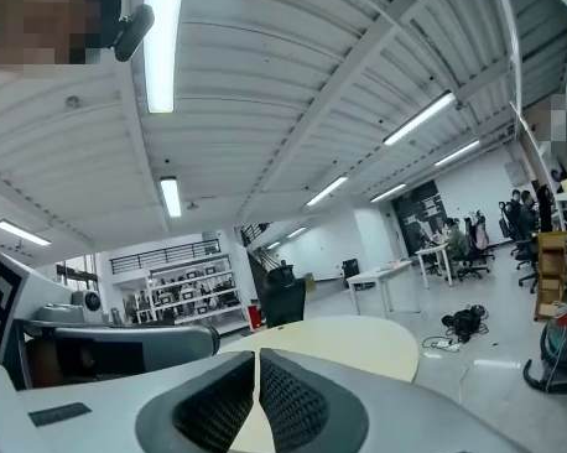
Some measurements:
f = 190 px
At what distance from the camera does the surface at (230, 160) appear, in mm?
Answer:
2781 millimetres
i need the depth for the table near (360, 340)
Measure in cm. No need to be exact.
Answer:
69 centimetres
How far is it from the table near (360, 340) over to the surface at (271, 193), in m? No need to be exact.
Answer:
3.67 metres
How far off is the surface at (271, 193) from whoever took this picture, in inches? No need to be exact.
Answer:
162 inches
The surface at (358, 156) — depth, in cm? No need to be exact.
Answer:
375 centimetres
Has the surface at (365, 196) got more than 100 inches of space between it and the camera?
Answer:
yes
